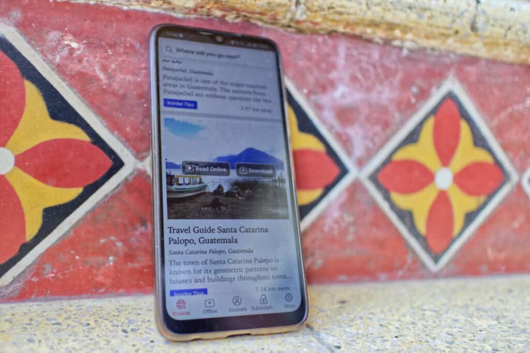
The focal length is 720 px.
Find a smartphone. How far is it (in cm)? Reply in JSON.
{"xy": [222, 188], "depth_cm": 37.1}
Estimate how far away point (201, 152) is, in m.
0.37
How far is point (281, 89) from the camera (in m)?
0.40
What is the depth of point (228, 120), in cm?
38.4
